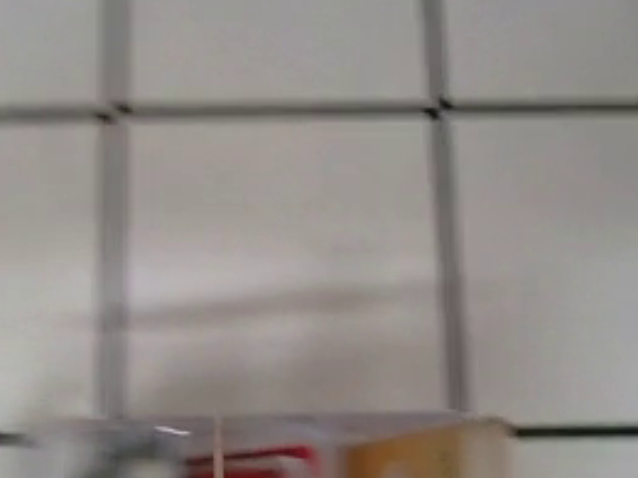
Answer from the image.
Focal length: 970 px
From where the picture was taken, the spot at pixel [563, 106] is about 12.4in away.
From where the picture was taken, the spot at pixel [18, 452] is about 10.4in away.
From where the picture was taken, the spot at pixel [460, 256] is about 11.7in away.
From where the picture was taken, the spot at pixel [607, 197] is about 12.1in away.
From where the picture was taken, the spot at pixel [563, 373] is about 11.3in away.
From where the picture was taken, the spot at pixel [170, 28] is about 12.2in away.
